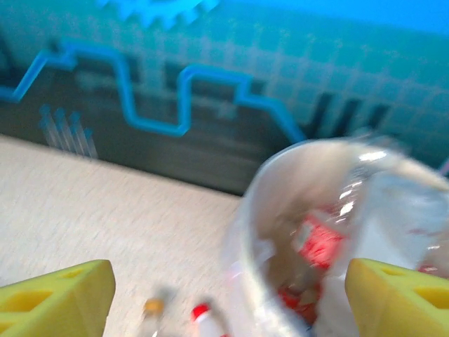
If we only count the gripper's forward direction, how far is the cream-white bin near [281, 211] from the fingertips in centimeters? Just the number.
27.1
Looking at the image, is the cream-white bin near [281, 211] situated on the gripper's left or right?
right
